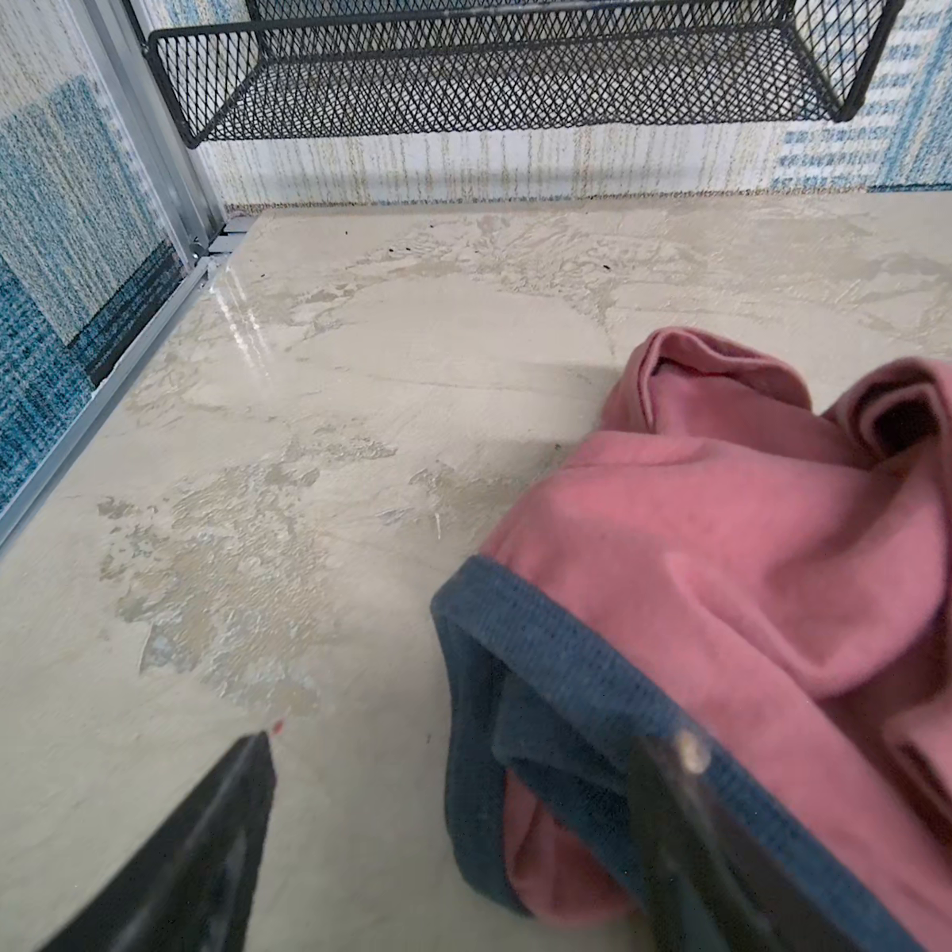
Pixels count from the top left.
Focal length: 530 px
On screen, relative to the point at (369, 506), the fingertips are lower.
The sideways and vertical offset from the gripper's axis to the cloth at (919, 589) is 8.5 cm right and 2.6 cm up.
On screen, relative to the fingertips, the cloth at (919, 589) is higher.
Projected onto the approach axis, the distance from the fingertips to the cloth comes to 1.3 cm.
